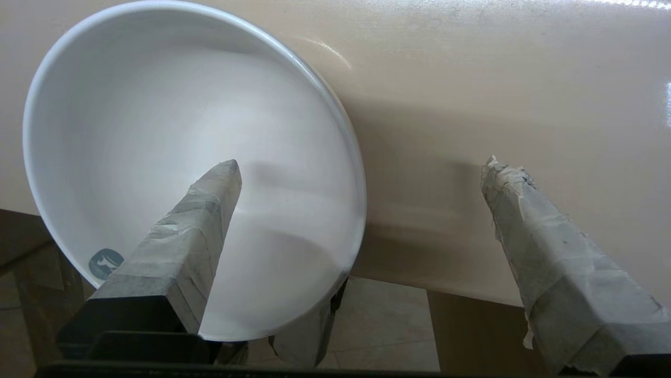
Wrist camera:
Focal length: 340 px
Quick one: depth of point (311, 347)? 1.10m
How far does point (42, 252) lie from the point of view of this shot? 1.40m
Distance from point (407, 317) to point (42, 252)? 1.51m
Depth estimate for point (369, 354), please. 1.42m
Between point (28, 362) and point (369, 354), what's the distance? 1.61m
